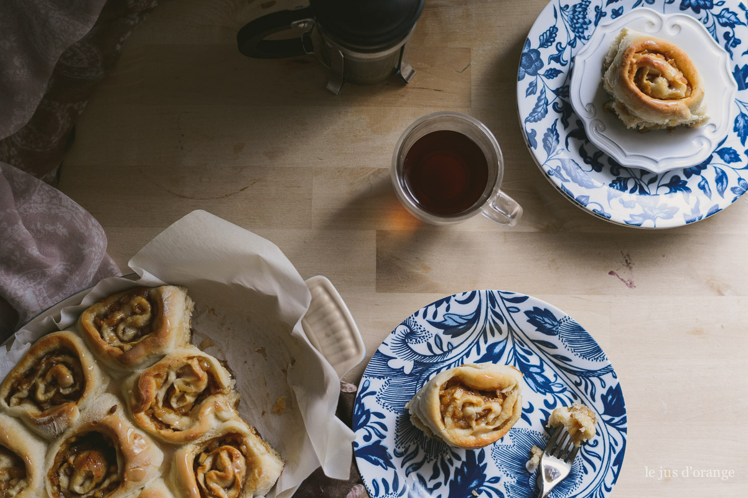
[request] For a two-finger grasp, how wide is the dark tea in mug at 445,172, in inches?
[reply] 2.7in.
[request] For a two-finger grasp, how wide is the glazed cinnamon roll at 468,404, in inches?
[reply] 3.3in.
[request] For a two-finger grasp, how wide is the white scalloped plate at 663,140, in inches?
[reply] 5.5in.
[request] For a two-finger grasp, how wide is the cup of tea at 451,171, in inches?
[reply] 4.6in.
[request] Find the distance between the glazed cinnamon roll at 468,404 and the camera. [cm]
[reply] 55.0cm.
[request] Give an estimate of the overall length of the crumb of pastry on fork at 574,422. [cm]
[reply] 3.6cm.
